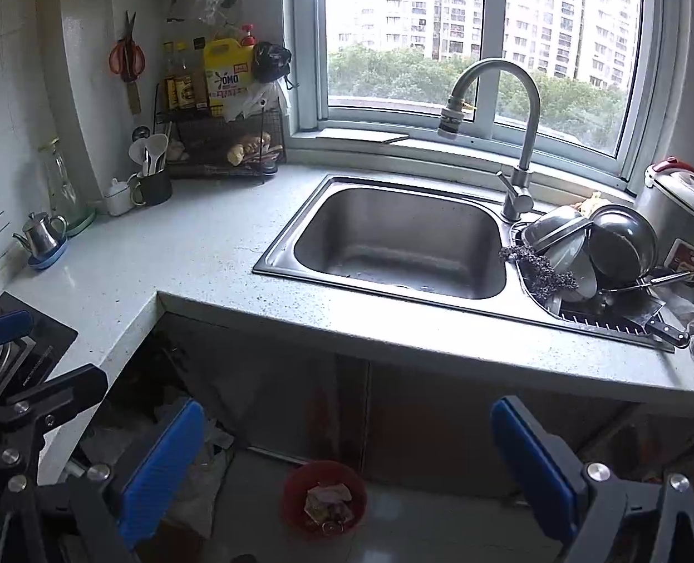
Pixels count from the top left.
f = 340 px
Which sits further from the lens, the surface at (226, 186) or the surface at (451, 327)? The surface at (226, 186) is the farther one.
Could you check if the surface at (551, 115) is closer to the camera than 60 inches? yes
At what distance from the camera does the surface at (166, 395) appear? About 30.4 inches.
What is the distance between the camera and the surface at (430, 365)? It's 16.9 inches away.
